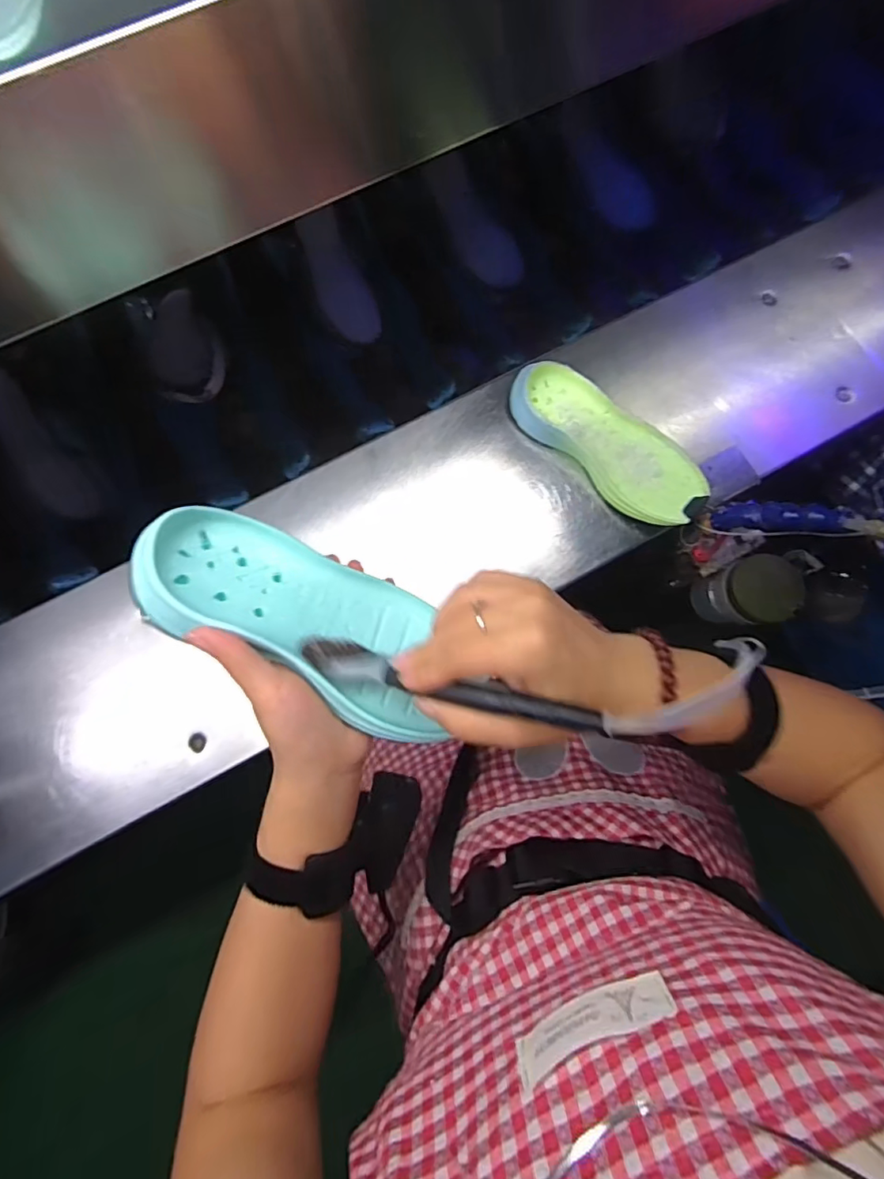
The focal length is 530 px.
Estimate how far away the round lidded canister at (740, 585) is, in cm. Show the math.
Edges: (689, 590), (806, 590)
Actual size ≈ 13.4 cm
Apparent size = 806 - 689 = 117 px
Depth = focal length · actual size / apparent size = 530 · 13.4 / 117 = 60.7 cm
